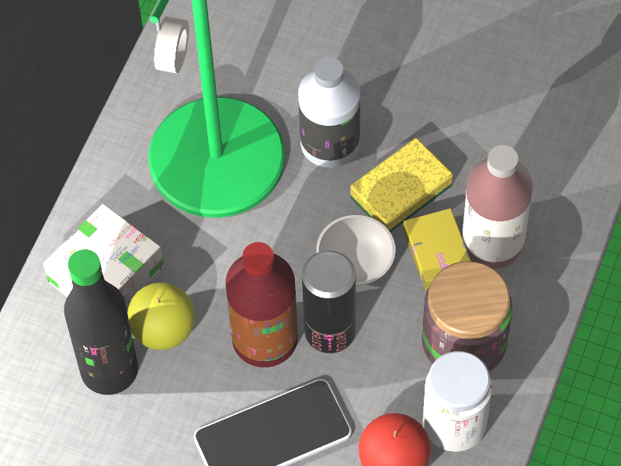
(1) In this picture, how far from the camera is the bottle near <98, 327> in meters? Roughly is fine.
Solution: 2.0m
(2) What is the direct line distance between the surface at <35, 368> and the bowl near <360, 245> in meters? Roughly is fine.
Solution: 0.4m
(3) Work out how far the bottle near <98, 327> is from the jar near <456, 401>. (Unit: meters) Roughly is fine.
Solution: 0.4m
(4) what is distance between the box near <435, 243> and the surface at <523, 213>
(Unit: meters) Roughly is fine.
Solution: 0.1m
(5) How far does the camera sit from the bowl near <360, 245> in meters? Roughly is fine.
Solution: 2.2m
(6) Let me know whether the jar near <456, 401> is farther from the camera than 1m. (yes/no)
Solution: Yes
